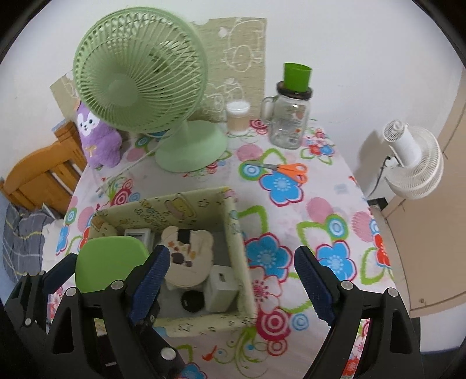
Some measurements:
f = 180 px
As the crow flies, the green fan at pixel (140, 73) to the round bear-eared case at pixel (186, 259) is 23.0 cm.
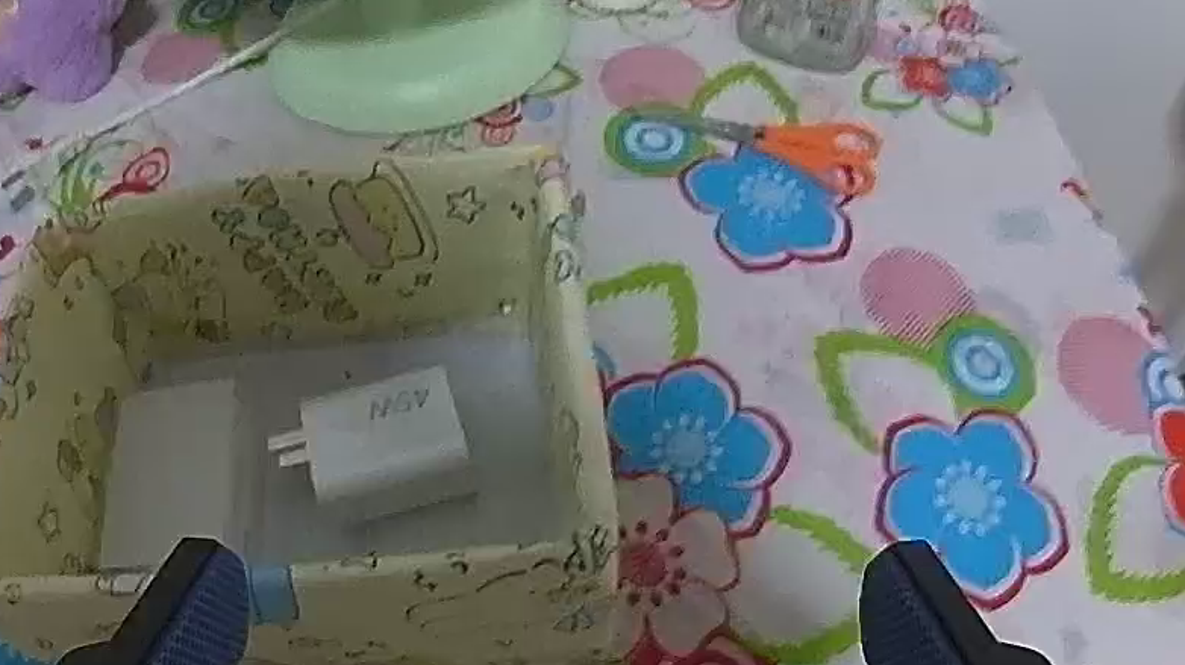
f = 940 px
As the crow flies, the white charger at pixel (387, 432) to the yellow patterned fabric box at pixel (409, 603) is 9.9 cm.
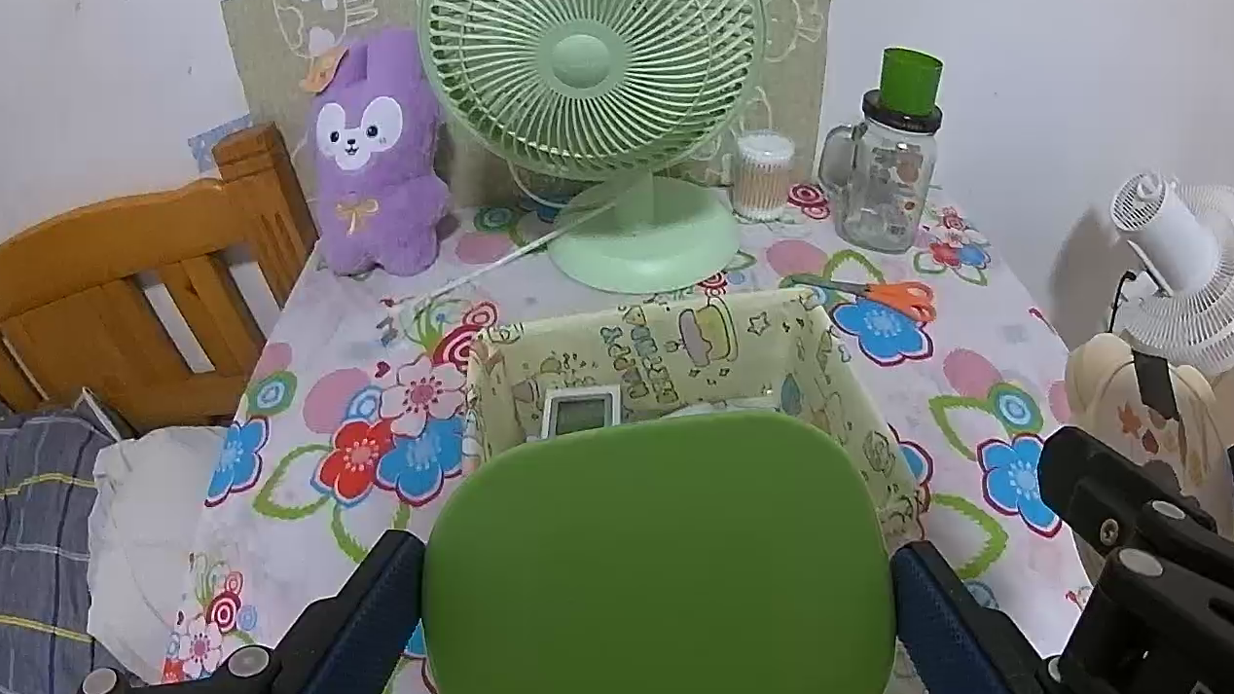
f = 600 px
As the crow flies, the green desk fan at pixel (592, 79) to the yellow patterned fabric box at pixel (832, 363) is 21.1 cm.
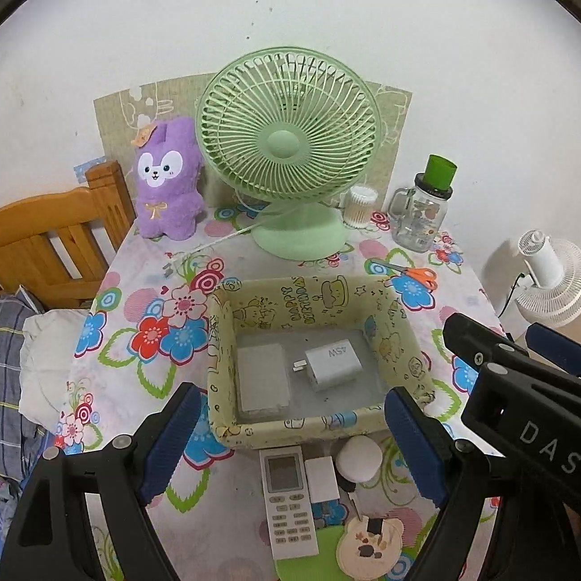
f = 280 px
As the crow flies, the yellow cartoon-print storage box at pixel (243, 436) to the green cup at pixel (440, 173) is 45.8 cm.
